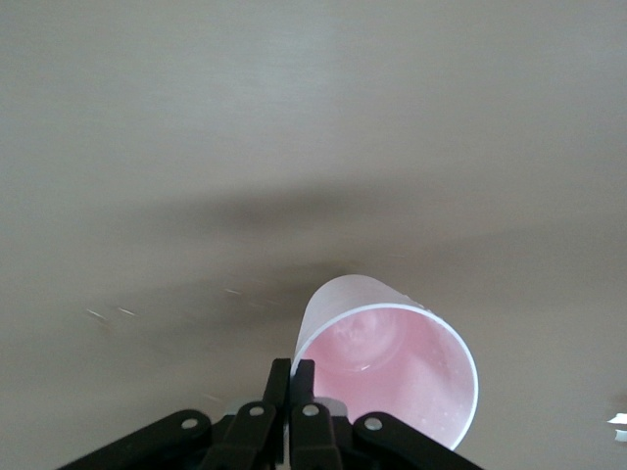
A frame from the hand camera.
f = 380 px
- how far away is the scale from the camera in this shot
- not in frame
- Locate the cup and estimate the distance from the camera (meters).
- (387, 368), 0.221 m
